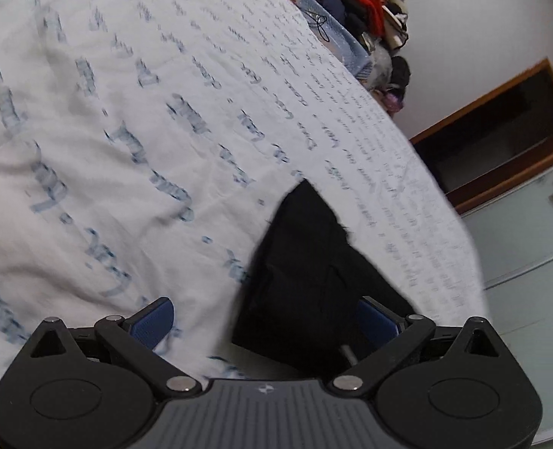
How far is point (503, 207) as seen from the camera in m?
1.331

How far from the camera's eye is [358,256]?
10.38 inches

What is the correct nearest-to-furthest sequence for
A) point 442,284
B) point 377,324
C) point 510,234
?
point 377,324
point 442,284
point 510,234

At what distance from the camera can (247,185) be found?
0.733 ft

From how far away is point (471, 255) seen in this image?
75.2 centimetres

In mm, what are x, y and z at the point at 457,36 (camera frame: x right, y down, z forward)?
(1653, -1716, 1753)

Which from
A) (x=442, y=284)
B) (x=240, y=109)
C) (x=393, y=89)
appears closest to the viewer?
(x=240, y=109)

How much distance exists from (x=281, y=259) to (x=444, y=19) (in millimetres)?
2854

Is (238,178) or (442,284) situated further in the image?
(442,284)

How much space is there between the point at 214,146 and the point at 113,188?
0.311 feet

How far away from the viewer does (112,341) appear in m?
0.072

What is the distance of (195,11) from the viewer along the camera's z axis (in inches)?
11.61

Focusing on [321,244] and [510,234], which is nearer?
[321,244]

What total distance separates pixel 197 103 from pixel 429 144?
125.31 inches

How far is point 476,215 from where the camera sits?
1.504 metres

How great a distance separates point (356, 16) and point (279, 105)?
192.1cm

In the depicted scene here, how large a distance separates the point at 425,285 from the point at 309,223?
30.2cm

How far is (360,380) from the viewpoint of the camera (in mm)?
60

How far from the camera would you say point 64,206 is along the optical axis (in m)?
0.117

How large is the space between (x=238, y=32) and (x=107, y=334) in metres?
0.405

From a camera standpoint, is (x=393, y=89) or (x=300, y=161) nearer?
(x=300, y=161)

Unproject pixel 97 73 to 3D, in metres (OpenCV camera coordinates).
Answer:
(-0.133, -0.115, 0.160)

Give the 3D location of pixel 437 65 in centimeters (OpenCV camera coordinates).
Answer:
(149.6, -148.5, 202.3)
